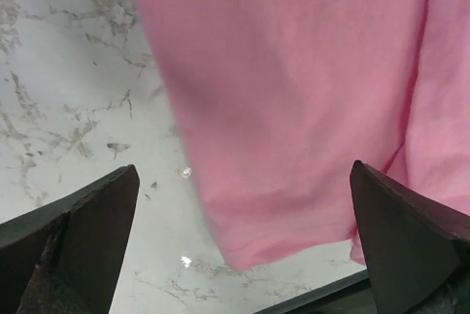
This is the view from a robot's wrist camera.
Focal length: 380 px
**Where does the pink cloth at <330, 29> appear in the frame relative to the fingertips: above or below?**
Above

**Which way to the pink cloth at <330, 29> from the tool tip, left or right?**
Right

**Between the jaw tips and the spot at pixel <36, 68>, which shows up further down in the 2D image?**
The jaw tips

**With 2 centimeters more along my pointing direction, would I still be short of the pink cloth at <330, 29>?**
Yep

